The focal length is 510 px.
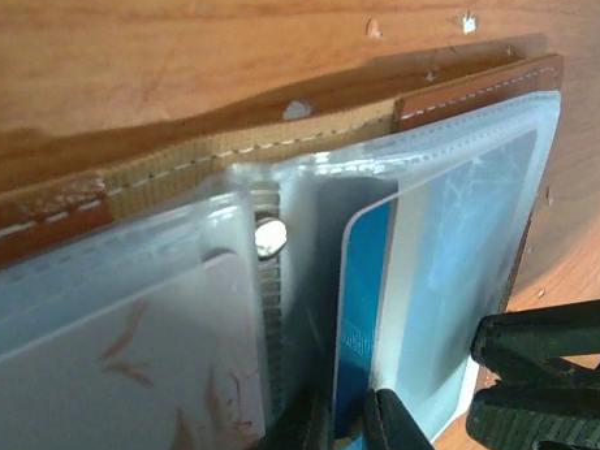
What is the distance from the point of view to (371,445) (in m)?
0.078

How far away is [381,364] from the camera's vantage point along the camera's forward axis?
92mm

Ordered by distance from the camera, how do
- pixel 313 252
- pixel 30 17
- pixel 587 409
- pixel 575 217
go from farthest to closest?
pixel 575 217 > pixel 587 409 > pixel 313 252 > pixel 30 17

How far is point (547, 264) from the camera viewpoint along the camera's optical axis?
0.165 m

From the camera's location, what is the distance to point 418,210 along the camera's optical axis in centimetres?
8.0

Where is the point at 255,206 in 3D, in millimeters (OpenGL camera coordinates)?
(-5, 2, -63)

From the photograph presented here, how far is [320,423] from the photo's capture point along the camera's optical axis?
3.19 inches

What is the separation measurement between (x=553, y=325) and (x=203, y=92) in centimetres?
9.6

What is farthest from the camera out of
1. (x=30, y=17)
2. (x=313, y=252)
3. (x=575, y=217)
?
(x=575, y=217)

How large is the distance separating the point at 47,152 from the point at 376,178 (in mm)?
41

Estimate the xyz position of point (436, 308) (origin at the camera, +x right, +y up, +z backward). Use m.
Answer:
(0.027, -0.017, -0.099)

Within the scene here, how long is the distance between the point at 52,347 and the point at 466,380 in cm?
11.0

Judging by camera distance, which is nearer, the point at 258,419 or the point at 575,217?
the point at 258,419

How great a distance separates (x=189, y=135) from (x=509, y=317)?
0.300 ft

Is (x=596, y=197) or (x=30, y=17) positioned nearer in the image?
(x=30, y=17)

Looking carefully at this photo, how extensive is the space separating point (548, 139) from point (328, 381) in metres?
0.065

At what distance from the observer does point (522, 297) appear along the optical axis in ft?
0.526

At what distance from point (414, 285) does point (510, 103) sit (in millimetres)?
37

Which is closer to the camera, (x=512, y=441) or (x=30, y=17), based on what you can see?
(x=30, y=17)

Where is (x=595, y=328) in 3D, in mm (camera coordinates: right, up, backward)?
(67, -24, -111)

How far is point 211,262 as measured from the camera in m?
0.059

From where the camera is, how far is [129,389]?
0.057 meters

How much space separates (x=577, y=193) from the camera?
0.159 meters
